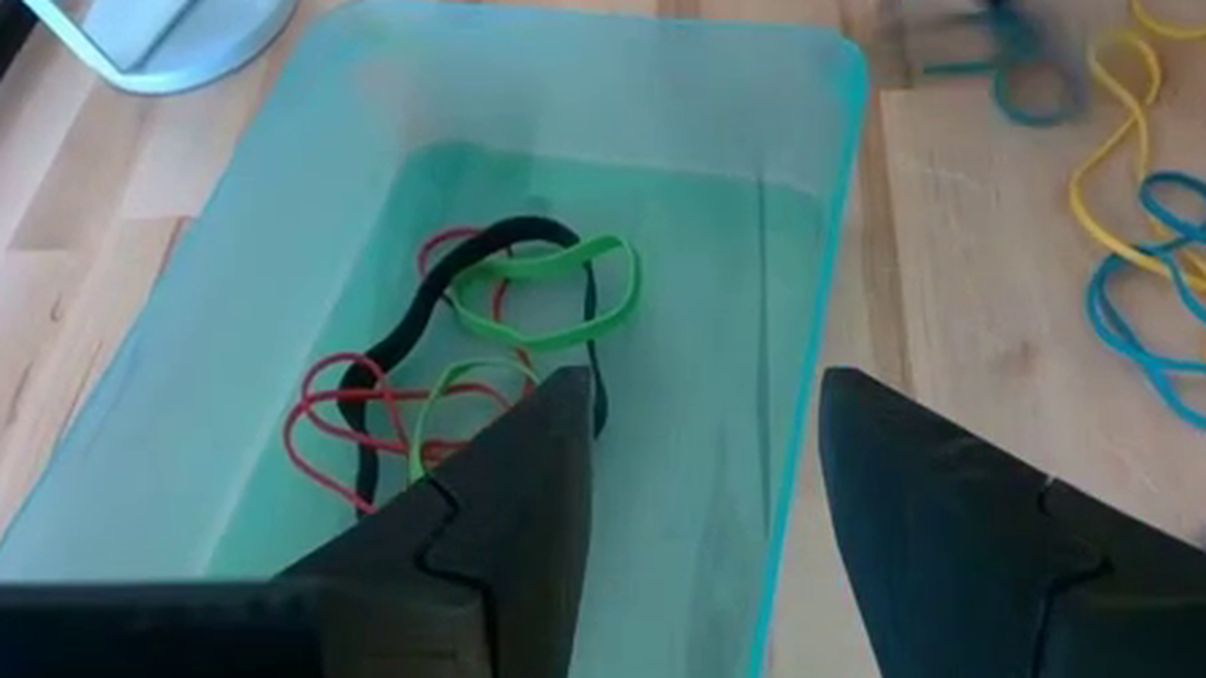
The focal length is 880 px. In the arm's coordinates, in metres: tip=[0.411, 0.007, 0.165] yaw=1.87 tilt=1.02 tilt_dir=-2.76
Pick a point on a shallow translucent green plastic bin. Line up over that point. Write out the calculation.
Shallow translucent green plastic bin: at (660, 133)
Spot straight below the gripper: (747, 675)
Offset right in the picture: about -0.016 m
Offset up in the picture: about 0.171 m
Picture right, in the arm's axes = (cos(yaw), sin(yaw)) = (cos(1.87), sin(1.87)) = (-0.295, 0.956)
Picture up, in the arm's axes = (-sin(yaw), cos(yaw)) = (-0.956, -0.295)
Move = offset right * picture right + offset up * picture up = -0.016 * (-0.295, 0.956) + 0.171 * (-0.956, -0.295) = (-0.159, -0.066) m
New position = tip + move = (0.411, 0.007) + (-0.159, -0.066) = (0.252, -0.059) m
Distance to move = sqrt((-0.159)^2 + (-0.066)^2) = 0.172 m
Already lined up (within 0.02 m)? 0.172 >= 0.02, so no
